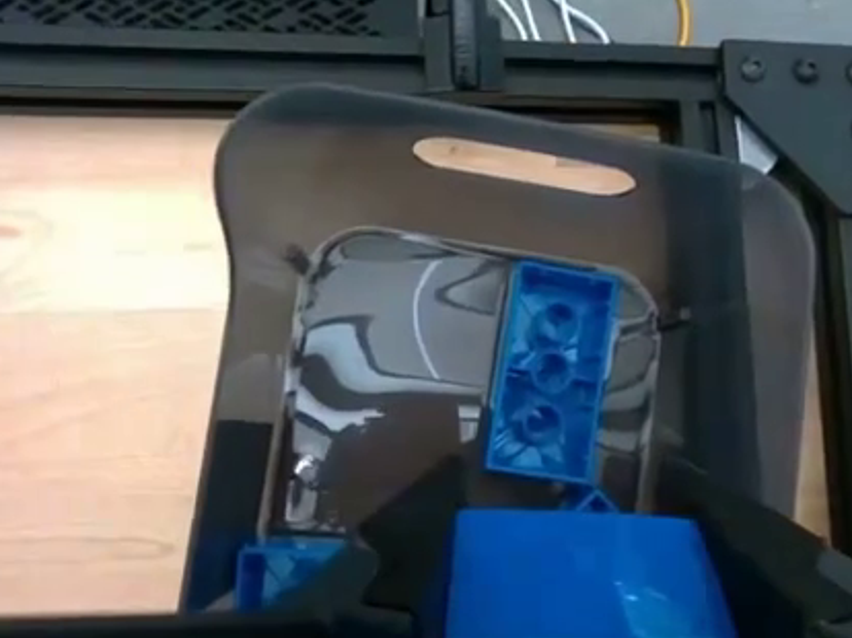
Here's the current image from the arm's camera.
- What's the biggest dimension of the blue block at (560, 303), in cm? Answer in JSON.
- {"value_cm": 6.3}
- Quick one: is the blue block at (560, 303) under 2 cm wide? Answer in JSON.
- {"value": false}
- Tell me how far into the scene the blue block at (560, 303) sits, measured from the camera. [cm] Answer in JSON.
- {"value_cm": 20.1}
